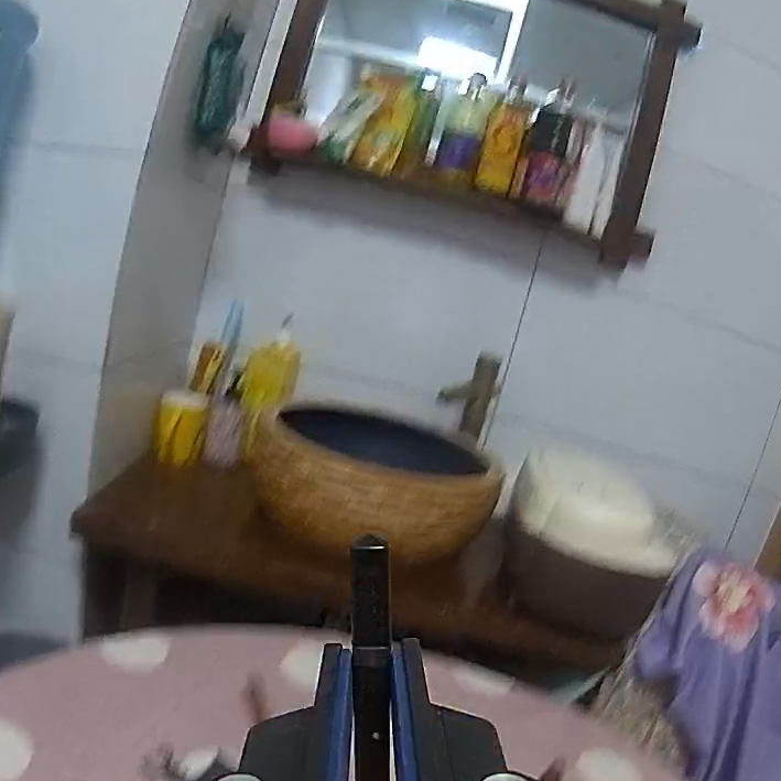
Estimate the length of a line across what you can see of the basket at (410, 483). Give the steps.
Physical span ~ 34.7 cm
Opposite edges: (251, 456), (490, 514)
Span in the image = sqrt((490 - 251)**2 + (514 - 456)**2) = 246 px
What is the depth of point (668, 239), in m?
1.138
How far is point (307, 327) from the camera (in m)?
1.223
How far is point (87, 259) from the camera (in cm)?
81.0
